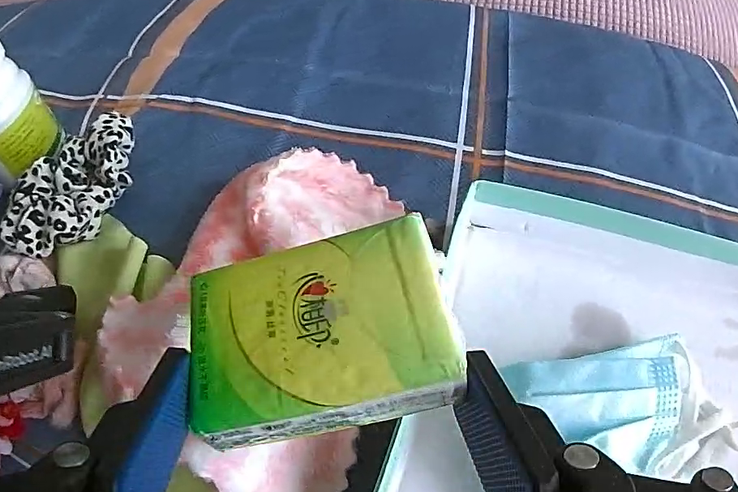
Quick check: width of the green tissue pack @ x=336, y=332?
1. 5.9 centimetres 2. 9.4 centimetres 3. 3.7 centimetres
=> 1
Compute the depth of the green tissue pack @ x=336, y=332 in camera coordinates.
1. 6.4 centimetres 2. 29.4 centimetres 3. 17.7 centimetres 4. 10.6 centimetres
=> 4
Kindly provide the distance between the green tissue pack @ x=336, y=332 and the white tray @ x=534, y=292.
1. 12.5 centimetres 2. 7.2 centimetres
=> 1
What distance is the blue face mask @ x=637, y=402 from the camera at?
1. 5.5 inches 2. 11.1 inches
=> 1
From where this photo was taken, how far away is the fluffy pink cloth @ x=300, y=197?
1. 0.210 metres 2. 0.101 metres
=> 1
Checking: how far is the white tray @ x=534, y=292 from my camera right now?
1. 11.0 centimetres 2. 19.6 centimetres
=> 2
